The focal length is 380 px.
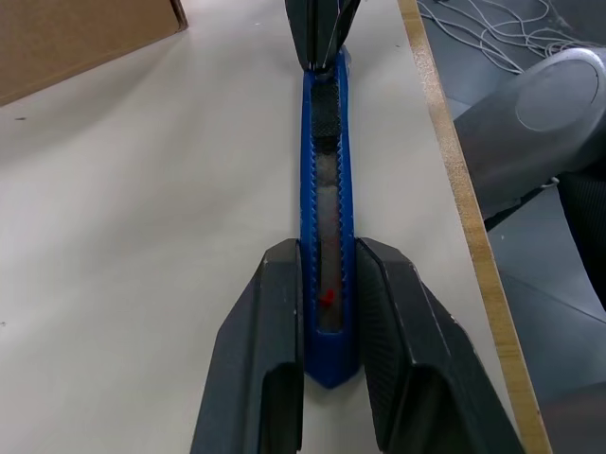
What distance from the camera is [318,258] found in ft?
0.311

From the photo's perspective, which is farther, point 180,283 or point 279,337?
point 180,283

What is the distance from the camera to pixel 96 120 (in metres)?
0.154

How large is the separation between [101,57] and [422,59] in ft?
0.440

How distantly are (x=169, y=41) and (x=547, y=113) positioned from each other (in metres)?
0.264

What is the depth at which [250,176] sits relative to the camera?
0.409ft

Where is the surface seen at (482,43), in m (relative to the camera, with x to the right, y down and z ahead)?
(0.515, -0.527, 1.050)

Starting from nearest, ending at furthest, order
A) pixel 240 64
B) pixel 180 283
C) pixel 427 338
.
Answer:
pixel 427 338 < pixel 180 283 < pixel 240 64

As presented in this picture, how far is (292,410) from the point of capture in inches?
2.55

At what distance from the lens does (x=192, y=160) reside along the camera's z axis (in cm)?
13.1

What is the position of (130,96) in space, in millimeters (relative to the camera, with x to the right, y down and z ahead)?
(-73, -56, 157)

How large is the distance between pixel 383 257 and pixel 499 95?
29.9 cm

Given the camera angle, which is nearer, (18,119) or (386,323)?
(386,323)

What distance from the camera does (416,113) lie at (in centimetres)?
13.2

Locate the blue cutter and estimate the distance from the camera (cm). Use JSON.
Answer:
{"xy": [326, 227], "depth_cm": 9.9}

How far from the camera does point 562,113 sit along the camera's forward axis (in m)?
0.265

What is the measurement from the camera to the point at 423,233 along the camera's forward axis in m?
0.110

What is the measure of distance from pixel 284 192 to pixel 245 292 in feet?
0.175
